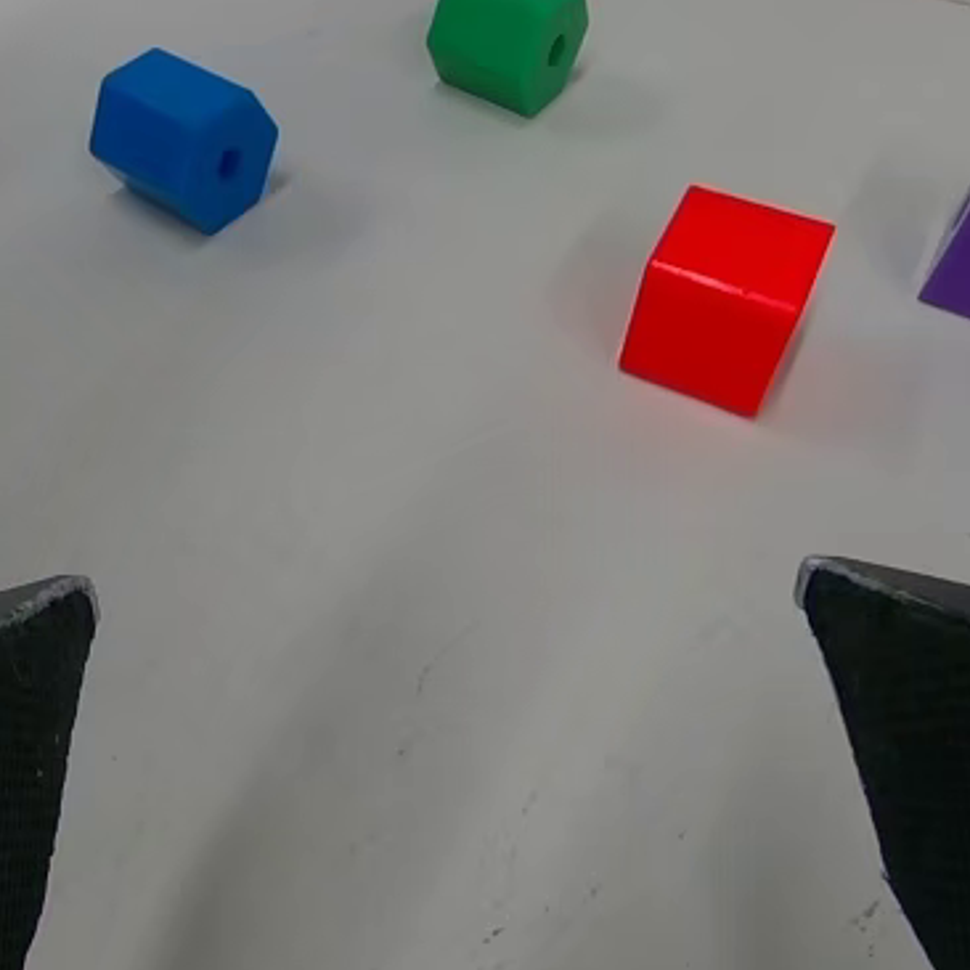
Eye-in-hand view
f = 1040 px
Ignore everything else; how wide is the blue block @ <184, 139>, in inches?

1.6in

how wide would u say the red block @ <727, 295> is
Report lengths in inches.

1.1in

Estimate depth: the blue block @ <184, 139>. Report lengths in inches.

8.4in

